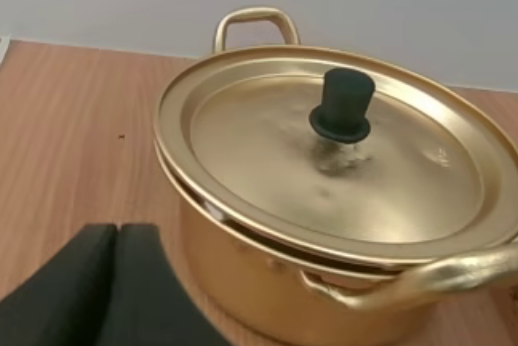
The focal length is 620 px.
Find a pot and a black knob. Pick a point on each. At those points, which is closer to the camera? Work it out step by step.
Pot: pixel (355, 197), depth ~ 24.7 cm
Black knob: pixel (338, 120), depth ~ 27.4 cm
Compare the depths: 24.7 < 27.4
Closer to the camera: pot
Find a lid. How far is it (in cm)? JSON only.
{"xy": [341, 154], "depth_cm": 26.7}
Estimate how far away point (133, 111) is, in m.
0.422
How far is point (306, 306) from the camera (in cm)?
24.5
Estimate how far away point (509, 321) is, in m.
0.294
